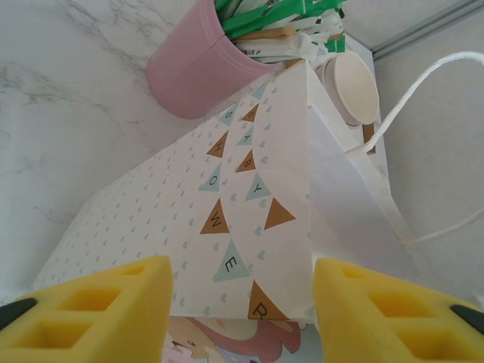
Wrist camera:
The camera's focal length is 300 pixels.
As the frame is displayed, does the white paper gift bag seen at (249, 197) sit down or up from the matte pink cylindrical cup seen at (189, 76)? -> down
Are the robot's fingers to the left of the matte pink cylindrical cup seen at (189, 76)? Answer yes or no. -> no
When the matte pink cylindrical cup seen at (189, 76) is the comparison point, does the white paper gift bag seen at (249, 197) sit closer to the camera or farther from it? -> closer
